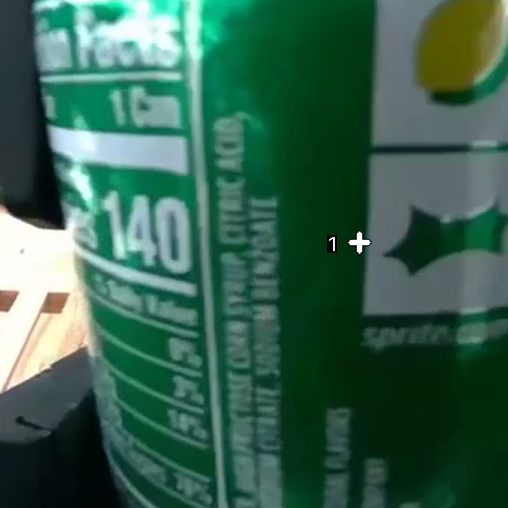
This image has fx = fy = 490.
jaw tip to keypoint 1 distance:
6.6 cm
